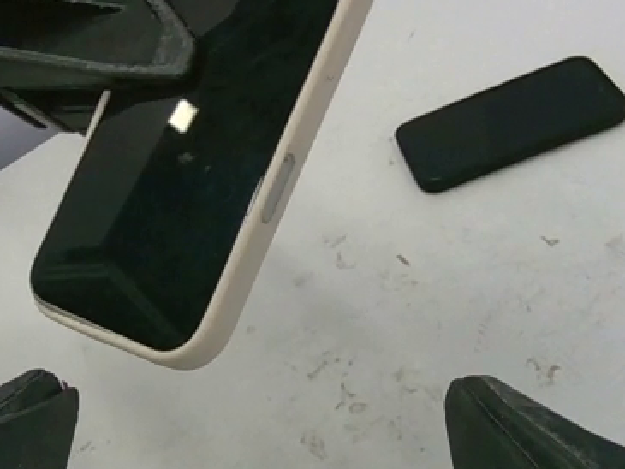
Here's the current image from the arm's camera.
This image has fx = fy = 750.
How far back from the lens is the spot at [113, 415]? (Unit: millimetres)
474mm

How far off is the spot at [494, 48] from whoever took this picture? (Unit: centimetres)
62.3cm

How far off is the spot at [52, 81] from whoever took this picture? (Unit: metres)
0.235m

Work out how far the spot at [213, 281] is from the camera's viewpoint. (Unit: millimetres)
186mm

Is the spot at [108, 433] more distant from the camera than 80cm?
no

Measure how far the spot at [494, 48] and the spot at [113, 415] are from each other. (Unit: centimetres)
41.2cm

